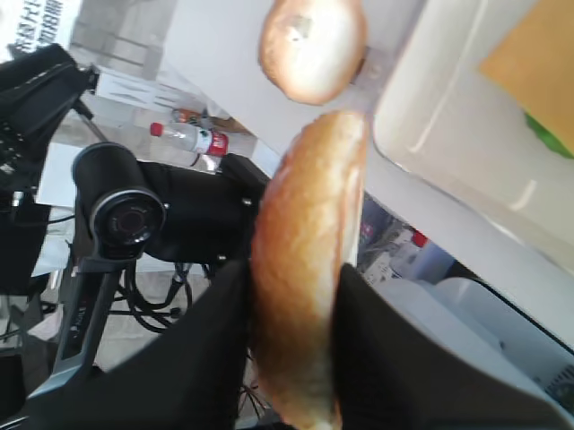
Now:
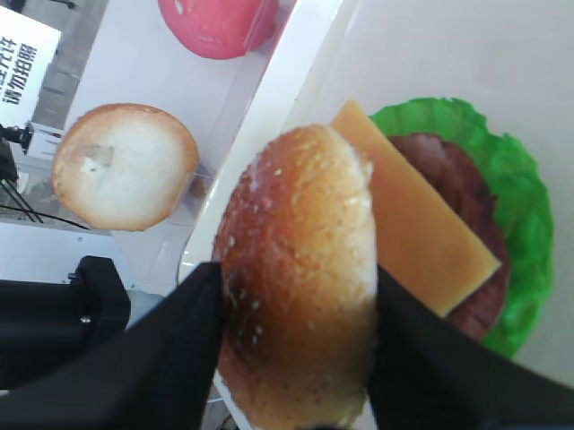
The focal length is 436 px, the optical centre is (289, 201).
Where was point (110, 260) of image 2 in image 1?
[244, 158]
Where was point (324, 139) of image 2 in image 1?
moved
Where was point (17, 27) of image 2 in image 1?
out of view
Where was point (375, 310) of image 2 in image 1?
on the gripper
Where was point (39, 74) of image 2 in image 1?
[66, 30]
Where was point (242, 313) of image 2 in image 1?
moved
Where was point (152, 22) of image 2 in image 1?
out of view
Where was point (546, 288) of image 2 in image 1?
out of view
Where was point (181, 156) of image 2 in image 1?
[356, 34]
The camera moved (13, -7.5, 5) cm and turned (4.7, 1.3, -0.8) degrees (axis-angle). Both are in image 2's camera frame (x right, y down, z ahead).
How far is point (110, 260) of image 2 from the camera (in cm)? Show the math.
Match in image 1: (244, 158)
Lens distortion: small
Corrected for the turn = (244, 158) rotated by (-4.7, -1.3, 0.8) degrees = (235, 193)
Disparity in x = 235 - 110 = 125 px
Pixels from centre = 235 - 289 = -54 px
Depth = (focal length × move right - pixels from centre × move ahead) / disparity = (436 × 13 - (-54) × 5) / 125 = (5668 - (-270)) / 125 = 5938 / 125 = 47.5 cm
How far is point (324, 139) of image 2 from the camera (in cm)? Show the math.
Match in image 1: it moved, so can't triangulate
Depth by eye ≈ 11.1 cm
